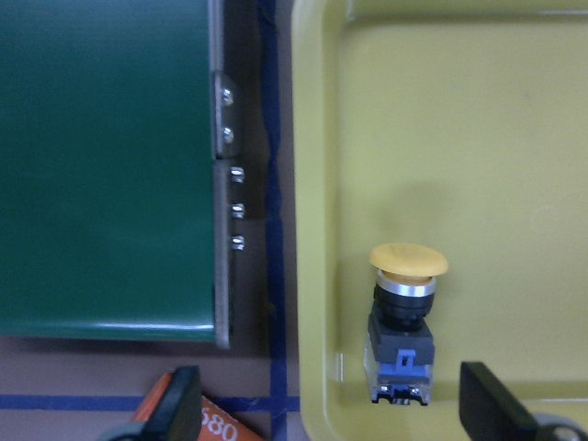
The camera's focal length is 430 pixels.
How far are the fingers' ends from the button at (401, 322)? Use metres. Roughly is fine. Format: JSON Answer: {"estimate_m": 0.07}
